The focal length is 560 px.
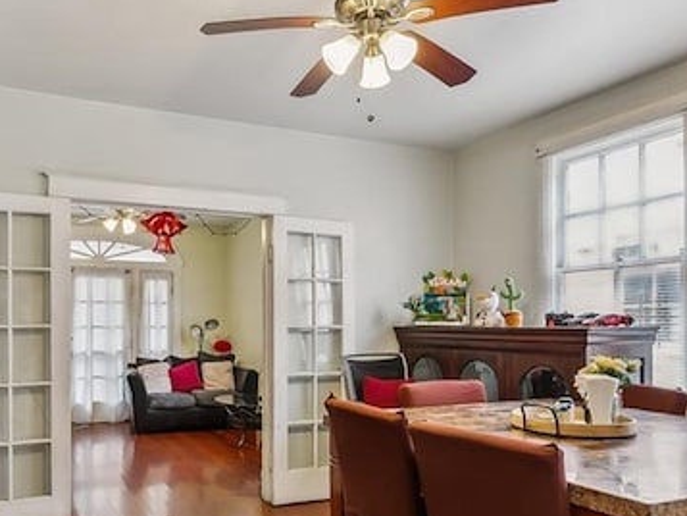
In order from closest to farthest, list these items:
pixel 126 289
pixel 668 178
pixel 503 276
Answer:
pixel 668 178 < pixel 503 276 < pixel 126 289

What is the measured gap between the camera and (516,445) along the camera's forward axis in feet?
4.50

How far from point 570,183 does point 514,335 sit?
1276 mm

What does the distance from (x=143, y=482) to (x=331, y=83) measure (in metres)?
3.33

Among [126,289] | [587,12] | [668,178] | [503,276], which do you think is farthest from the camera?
[126,289]

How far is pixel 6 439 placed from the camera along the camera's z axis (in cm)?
308

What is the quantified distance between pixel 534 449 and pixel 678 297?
2.75 meters

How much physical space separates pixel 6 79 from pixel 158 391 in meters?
4.17

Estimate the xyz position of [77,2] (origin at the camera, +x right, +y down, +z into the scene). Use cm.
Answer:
(-121, -115, 251)

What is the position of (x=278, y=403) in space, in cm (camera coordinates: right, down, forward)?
(-49, 107, 400)

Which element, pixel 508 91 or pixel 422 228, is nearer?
pixel 508 91

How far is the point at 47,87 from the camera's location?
11.0 feet

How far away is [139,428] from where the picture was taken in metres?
6.08

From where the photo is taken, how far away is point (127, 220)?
18.6ft

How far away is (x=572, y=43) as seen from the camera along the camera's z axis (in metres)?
3.28

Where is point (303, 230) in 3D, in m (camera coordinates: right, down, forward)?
(-0.33, -0.20, 4.26)

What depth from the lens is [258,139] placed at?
13.8 ft

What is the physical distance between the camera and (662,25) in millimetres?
3168

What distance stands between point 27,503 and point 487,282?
12.2 feet

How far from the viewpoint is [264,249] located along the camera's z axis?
4186 millimetres

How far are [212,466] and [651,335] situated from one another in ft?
11.5

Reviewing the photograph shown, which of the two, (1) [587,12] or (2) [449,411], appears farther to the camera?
(1) [587,12]

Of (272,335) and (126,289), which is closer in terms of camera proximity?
(272,335)
